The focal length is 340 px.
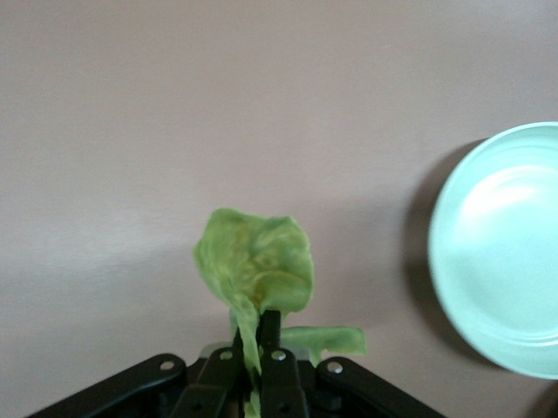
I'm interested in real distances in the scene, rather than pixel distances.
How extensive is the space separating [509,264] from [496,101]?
14.1 cm

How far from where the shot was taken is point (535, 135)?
10.79 inches

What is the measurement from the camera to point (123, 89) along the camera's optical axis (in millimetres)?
277

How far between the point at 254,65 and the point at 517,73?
23.0 cm

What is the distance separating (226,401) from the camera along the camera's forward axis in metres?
0.09

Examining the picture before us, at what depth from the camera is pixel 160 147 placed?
277 mm

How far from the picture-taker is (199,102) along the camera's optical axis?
280 mm

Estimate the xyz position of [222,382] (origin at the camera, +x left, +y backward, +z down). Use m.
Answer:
(0.018, -0.105, 0.053)

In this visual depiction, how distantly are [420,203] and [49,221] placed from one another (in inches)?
12.05

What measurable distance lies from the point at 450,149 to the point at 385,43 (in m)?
0.11

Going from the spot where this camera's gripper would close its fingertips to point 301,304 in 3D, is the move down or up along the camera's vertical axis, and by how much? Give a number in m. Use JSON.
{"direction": "up", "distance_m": 0.021}

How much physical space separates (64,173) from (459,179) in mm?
321

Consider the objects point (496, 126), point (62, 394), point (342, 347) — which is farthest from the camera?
point (496, 126)

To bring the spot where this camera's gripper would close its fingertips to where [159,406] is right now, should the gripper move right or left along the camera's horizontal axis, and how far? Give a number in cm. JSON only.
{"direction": "left", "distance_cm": 2.8}

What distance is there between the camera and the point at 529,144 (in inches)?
10.92

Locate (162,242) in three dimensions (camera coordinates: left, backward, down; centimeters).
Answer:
(9.7, -27.4, 2.4)

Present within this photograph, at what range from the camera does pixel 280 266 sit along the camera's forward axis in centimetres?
14.6

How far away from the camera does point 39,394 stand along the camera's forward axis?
26.4 cm

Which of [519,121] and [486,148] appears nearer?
[486,148]

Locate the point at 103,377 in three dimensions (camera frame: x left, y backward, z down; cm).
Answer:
(14.2, -26.7, 13.2)

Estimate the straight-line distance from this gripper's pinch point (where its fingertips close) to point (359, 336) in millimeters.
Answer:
54

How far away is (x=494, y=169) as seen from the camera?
276 mm

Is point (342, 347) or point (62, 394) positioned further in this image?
point (62, 394)

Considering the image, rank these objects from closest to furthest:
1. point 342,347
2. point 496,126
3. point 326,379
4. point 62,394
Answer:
point 326,379 → point 342,347 → point 62,394 → point 496,126

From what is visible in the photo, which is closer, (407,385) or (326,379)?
(326,379)

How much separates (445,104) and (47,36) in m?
0.34

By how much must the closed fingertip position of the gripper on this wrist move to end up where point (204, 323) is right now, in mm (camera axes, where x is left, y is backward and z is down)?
(52, -109, 28)
